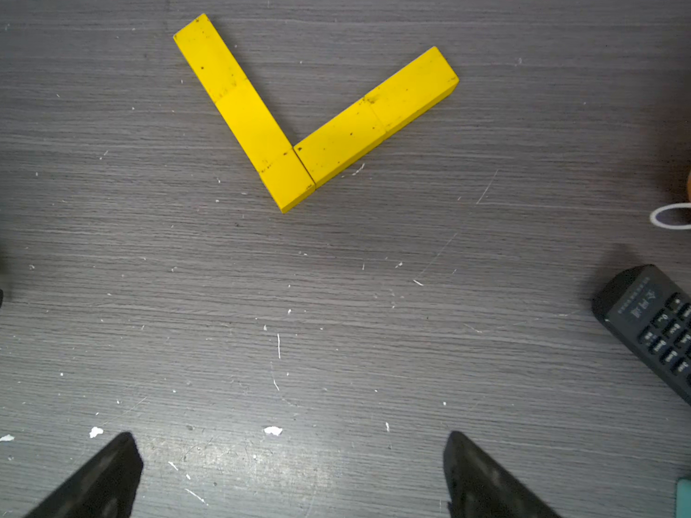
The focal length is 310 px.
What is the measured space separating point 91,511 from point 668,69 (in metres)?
0.386

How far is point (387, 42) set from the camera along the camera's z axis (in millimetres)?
250

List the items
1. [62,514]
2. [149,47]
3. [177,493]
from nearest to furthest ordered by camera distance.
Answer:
[62,514], [177,493], [149,47]

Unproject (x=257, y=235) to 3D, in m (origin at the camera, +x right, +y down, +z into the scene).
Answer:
(-0.068, -0.017, 0.230)

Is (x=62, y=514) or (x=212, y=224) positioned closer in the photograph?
(x=62, y=514)

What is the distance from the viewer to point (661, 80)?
25.9 cm

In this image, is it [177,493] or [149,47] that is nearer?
[177,493]

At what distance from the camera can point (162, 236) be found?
0.225 metres

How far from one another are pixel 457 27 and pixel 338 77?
3.72 inches

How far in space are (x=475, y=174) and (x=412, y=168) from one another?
0.044 metres

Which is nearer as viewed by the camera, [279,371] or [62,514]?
[62,514]

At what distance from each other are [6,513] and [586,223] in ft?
1.561

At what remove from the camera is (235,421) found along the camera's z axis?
0.713 ft

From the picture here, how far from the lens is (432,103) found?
0.237 metres

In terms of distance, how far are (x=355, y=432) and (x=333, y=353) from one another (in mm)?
53

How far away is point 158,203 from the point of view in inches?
8.94

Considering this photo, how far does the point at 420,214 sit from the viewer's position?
23.9 cm

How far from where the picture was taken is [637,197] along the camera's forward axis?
250 mm

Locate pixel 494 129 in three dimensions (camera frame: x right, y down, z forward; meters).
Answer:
(0.105, -0.087, 0.249)

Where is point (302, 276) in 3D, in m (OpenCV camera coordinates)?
(-0.034, 0.012, 0.230)

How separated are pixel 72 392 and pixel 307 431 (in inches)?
7.24

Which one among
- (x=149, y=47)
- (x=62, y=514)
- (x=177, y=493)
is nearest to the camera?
(x=62, y=514)

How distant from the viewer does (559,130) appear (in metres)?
0.251
